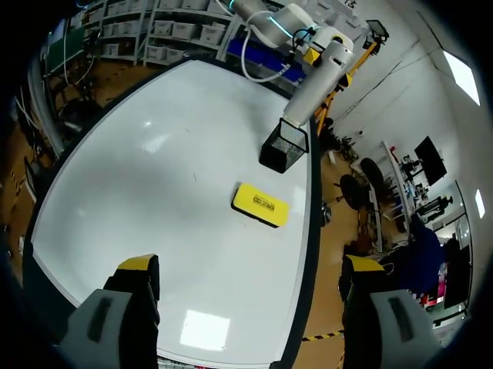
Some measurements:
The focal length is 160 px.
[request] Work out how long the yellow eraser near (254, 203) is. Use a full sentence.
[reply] The longest measurement of the yellow eraser near (254, 203) is around 11.3 centimetres.
